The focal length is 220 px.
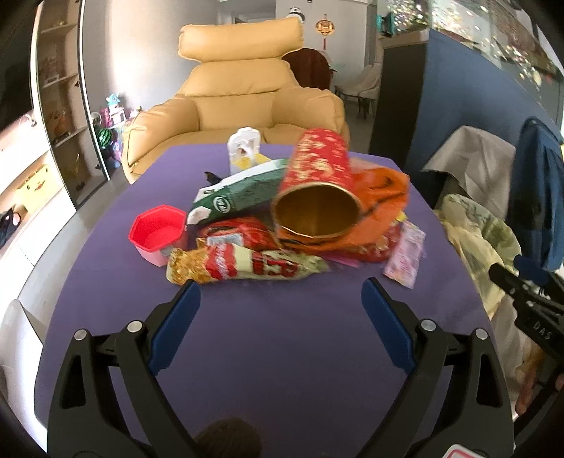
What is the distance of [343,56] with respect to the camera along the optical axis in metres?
3.104

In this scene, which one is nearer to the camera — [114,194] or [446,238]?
[446,238]

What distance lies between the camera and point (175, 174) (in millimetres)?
345

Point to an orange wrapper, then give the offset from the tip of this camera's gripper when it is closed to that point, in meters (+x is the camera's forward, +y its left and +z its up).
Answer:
(381, 208), offset (0.049, -0.091, 0.050)

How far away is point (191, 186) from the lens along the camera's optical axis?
32.0cm

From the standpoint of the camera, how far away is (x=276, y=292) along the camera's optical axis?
7.66 inches

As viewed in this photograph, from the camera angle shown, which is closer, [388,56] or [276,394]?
[276,394]

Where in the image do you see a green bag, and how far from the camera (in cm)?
(240, 194), 22.7 cm

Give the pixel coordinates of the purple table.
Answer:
(275,335)

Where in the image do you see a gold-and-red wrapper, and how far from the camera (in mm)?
(240, 264), 168 mm

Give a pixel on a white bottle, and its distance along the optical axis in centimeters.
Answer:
[245,148], 29.1 centimeters

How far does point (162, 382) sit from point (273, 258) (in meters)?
0.144

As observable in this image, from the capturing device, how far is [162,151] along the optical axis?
1.815 ft

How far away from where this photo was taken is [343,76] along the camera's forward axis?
9.738 ft

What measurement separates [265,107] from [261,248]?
32.61 inches

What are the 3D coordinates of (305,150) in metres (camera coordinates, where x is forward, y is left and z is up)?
(0.165, -0.021, 0.059)

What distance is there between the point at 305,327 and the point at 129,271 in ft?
0.631

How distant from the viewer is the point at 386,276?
210 mm

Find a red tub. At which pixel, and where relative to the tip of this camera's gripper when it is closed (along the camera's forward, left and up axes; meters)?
(157, 233), offset (0.104, 0.149, 0.025)

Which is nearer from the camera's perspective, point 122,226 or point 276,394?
point 276,394

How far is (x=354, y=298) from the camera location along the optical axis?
0.630 feet

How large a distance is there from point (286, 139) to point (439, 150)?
48.1cm

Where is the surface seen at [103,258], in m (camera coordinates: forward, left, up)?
(0.199, 0.217, -0.042)
